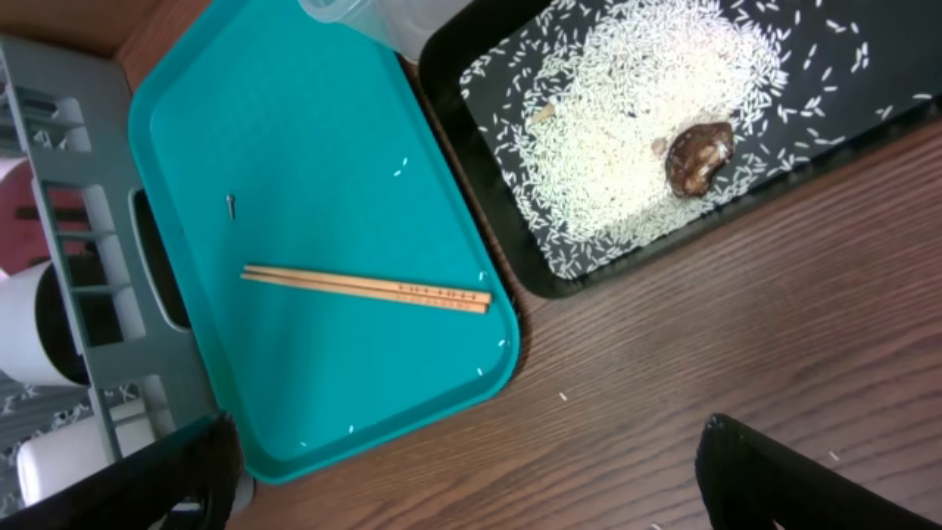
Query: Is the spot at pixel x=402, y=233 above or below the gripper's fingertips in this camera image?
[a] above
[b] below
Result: a
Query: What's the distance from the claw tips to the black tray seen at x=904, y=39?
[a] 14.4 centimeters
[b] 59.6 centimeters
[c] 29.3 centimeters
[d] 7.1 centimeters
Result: c
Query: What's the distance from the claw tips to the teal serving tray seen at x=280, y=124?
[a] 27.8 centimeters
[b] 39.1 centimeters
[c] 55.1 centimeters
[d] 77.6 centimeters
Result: b
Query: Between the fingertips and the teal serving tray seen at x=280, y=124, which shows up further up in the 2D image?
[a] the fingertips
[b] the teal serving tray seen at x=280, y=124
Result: b
